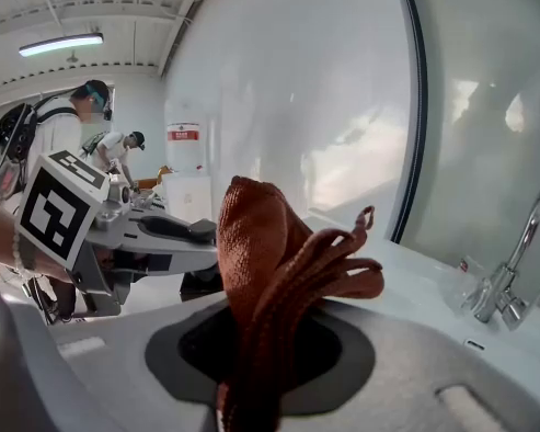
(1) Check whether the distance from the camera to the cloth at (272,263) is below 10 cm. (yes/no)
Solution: Yes.
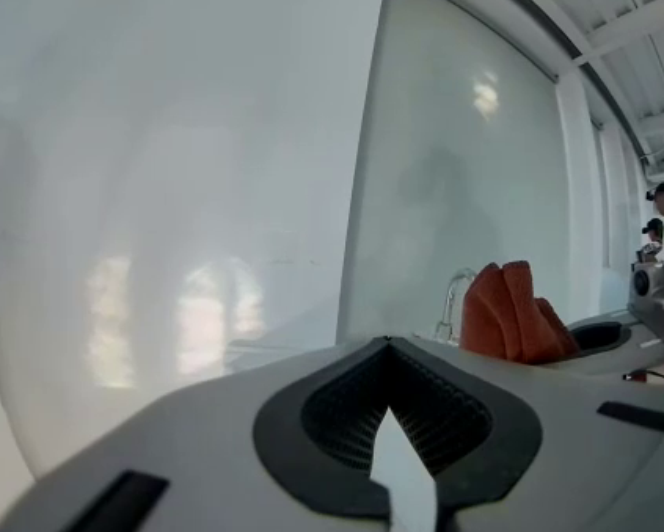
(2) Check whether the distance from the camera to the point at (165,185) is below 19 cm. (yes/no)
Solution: No.
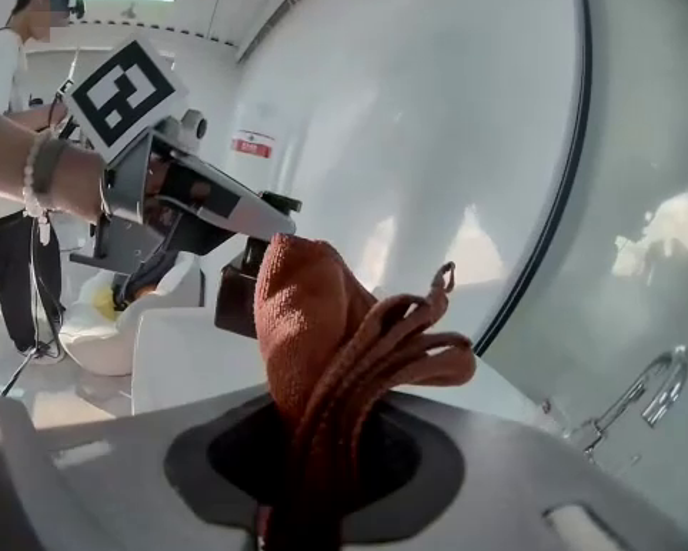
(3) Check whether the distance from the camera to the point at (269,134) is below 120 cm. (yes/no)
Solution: Yes.
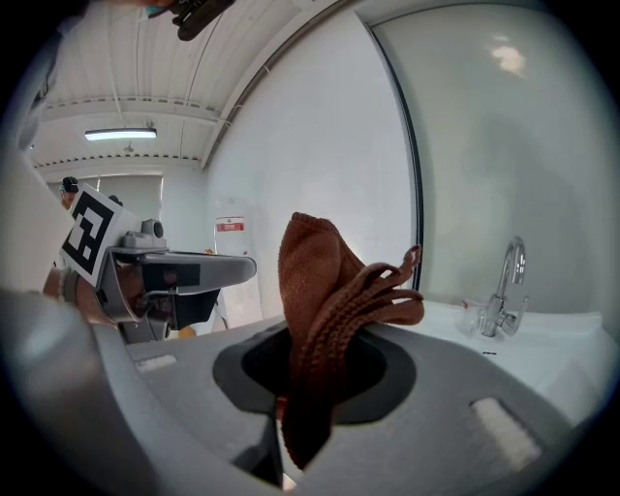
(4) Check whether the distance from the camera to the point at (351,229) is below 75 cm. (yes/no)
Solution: Yes.
